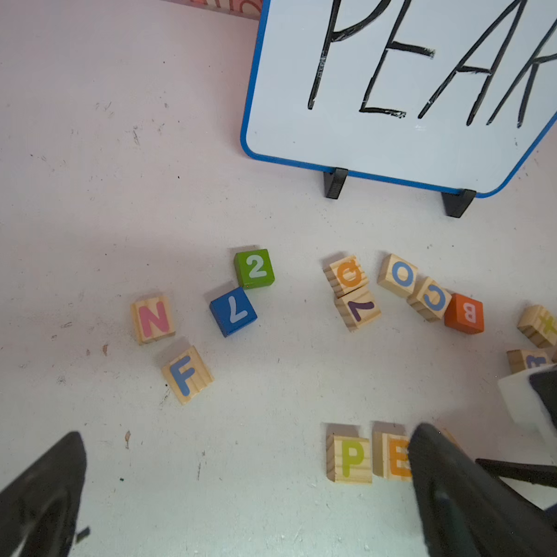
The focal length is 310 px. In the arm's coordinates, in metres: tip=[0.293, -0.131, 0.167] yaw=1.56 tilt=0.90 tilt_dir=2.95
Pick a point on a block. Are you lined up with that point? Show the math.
Block: pixel (235, 314)
Going straight down, the gripper lands at: (188, 432)
Error right in the image: about 0.031 m
Error up in the image: about 0.082 m
Image right, in the arm's axes = (cos(yaw), sin(yaw)) = (cos(1.56), sin(1.56)) = (0.011, 1.000)
Image up, in the arm's axes = (-sin(yaw), cos(yaw)) = (-1.000, 0.011)
Move = error right * image right + error up * image up = 0.031 * (0.011, 1.000) + 0.082 * (-1.000, 0.011) = (-0.082, 0.032) m
Goal = tip + move = (0.293, -0.131) + (-0.082, 0.032) = (0.211, -0.099) m
Distance to move = sqrt((-0.082)^2 + 0.032^2) = 0.088 m
Lined up (within 0.02 m)? 0.088 >= 0.02, so no
